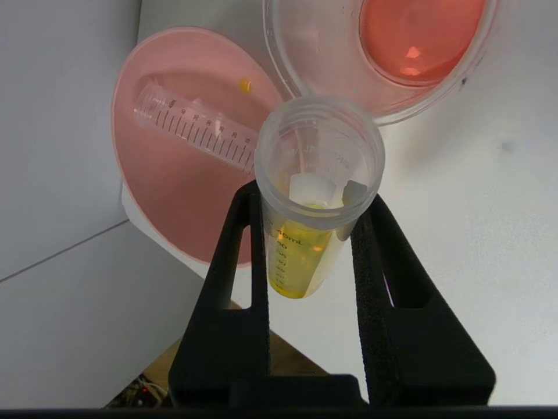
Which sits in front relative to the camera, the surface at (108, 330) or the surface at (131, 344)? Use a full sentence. The surface at (108, 330) and the surface at (131, 344) differ in depth, and the closer of them is the surface at (108, 330).
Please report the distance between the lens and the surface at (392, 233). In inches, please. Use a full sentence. By my estimate, the surface at (392, 233) is 3.9 inches from the camera.
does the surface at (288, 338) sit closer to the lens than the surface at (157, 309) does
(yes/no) yes
